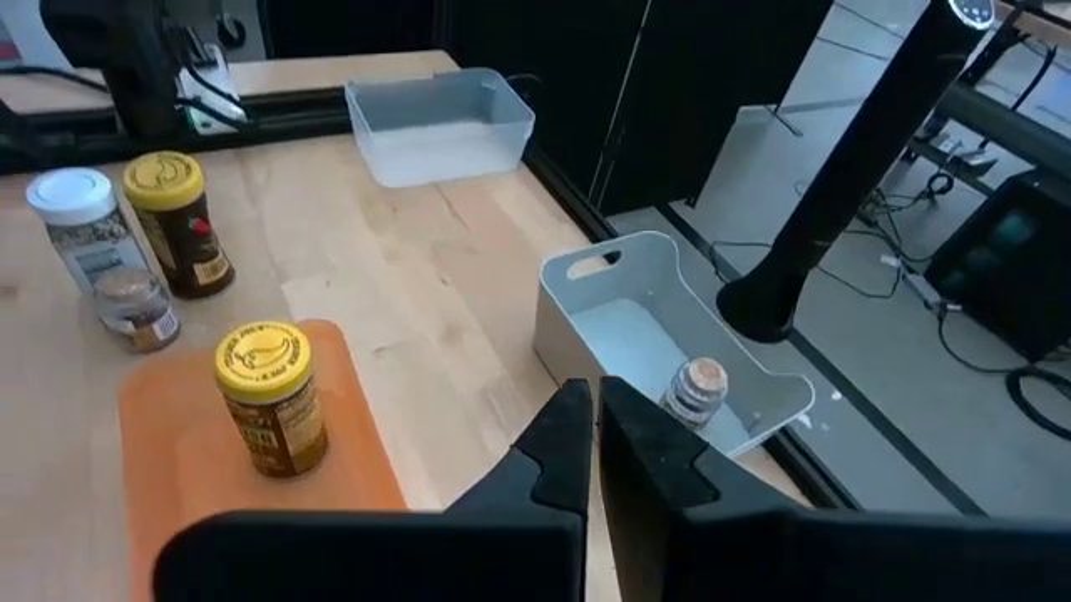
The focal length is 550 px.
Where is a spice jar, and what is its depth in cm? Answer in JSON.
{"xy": [161, 174], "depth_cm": 37.3}
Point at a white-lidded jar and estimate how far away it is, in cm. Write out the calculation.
Pixel: (69, 193)
Edge pixels: (58, 169), (105, 270)
Apparent size = √((105 − 58)² + (270 − 169)²) = 111 px
Physical size ≈ 7.1 cm
Depth = focal length × physical size ÷ apparent size = 550 × 7.1 ÷ 111 = 35.2 cm
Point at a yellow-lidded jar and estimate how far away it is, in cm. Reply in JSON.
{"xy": [265, 383], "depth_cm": 28.1}
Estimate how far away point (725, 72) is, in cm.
171.5
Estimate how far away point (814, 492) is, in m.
0.41
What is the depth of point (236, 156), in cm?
56.7
